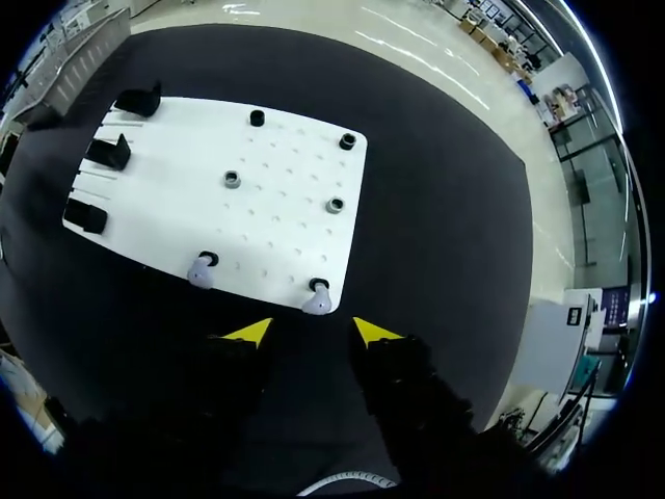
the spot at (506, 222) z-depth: 23 centimetres
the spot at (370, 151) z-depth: 19 centimetres
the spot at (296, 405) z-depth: 15 centimetres
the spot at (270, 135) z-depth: 17 centimetres
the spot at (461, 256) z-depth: 20 centimetres
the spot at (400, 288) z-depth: 18 centimetres
